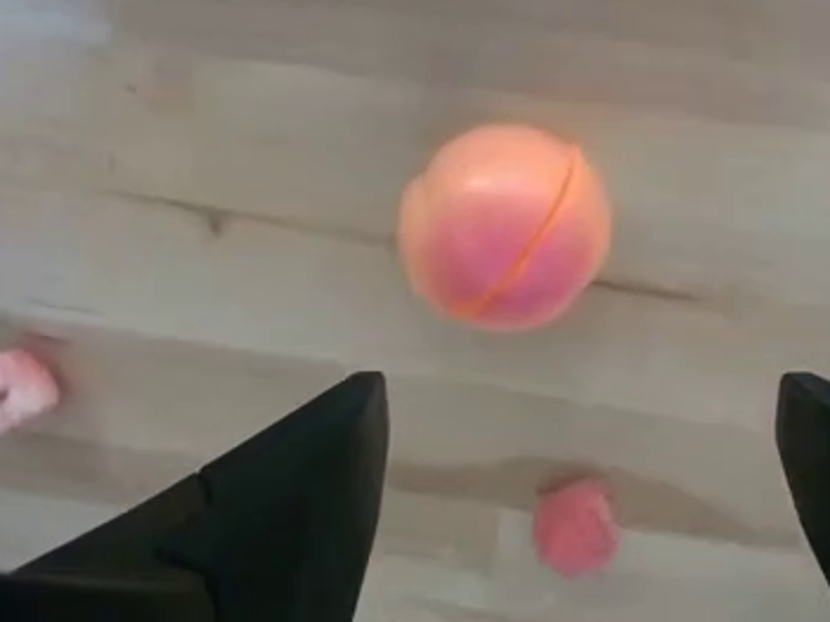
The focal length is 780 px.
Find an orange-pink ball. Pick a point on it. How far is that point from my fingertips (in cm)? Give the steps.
Where the fingertips would meet: at (603, 409), depth ≈ 10.9 cm
Orange-pink ball: at (504, 225), depth ≈ 17.5 cm
Forward = object depth - fingertip depth = 17.5 - 10.9 = 6.6 cm
Right of the fingertips ≈ -1.6 cm
Down from the fingertips ≈ -3.0 cm
Straight-line distance = √(forward² + right² + down²) = √(6.6² + (-1.6)² + (-3.0)²) = 7.4 cm
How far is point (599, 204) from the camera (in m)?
0.19
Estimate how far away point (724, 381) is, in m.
0.23
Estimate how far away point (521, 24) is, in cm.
20.4
